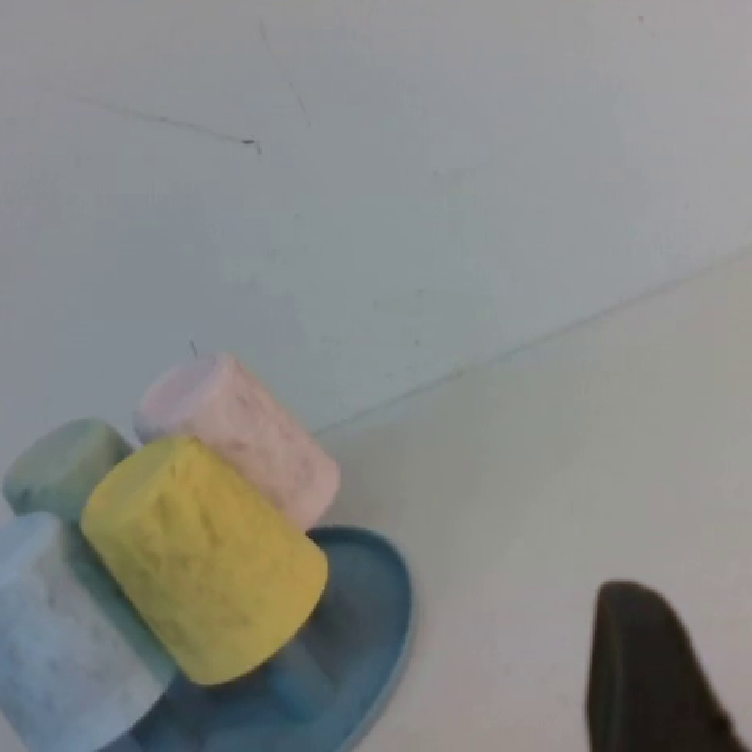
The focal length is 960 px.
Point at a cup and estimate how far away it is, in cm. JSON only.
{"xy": [205, 559], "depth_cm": 37.7}
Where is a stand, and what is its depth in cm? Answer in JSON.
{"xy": [386, 600], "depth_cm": 47.0}
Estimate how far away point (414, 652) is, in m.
0.43
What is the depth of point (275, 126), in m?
0.57
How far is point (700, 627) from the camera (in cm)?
37.4
